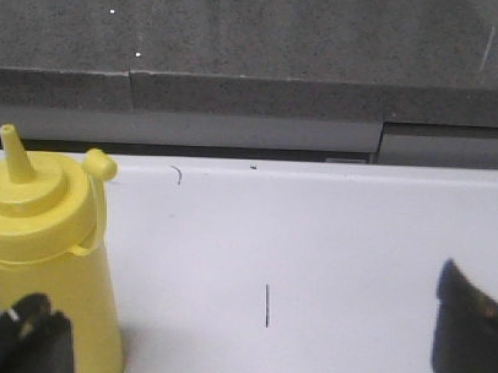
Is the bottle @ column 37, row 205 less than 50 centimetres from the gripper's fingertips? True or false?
true

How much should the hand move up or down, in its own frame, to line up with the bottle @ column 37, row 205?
4.2 centimetres down

